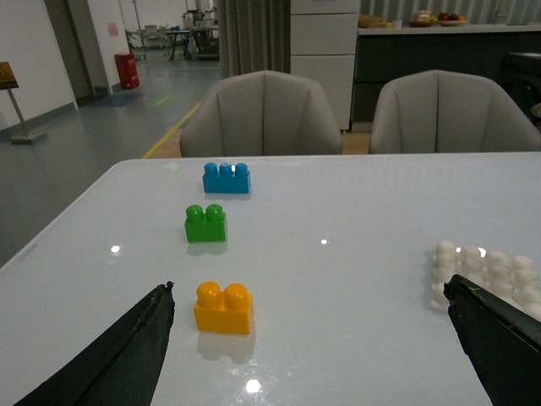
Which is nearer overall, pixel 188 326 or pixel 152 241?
pixel 188 326

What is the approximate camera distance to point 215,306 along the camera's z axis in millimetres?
378

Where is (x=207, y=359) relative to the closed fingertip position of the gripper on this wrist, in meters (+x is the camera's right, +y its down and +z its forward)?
(-0.078, 0.146, 0.268)

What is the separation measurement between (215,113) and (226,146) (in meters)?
0.103

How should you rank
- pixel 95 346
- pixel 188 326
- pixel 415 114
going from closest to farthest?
1. pixel 95 346
2. pixel 188 326
3. pixel 415 114

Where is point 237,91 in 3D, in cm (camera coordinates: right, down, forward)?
(-10.0, -34.9, 101.4)

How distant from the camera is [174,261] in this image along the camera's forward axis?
0.519 meters

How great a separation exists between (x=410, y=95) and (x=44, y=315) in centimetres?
104.0

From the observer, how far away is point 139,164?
0.863 metres

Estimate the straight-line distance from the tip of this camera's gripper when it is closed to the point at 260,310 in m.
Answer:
0.344

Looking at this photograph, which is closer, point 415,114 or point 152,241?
point 152,241

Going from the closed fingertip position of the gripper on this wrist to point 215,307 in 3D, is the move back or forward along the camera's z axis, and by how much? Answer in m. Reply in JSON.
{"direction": "forward", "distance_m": 0.276}

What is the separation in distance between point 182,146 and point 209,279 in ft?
2.058

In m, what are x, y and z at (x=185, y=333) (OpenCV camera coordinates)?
(-0.101, 0.149, 0.399)

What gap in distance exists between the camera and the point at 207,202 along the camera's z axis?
26.71 inches

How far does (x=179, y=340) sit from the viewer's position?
0.391 meters

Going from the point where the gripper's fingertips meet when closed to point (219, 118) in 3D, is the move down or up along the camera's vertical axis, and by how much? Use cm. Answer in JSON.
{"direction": "up", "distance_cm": 29.2}

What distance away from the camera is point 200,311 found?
1.254 feet

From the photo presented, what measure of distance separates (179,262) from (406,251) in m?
0.350

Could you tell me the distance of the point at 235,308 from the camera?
0.374 m

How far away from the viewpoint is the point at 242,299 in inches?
14.69

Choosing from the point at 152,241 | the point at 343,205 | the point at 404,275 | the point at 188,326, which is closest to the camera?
the point at 188,326

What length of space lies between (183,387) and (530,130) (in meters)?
1.105

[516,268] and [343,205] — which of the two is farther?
[343,205]

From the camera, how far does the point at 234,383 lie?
0.345 metres

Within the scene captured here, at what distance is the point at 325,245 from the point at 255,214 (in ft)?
0.507

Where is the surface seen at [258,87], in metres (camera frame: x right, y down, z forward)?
(-0.036, -0.360, 1.009)
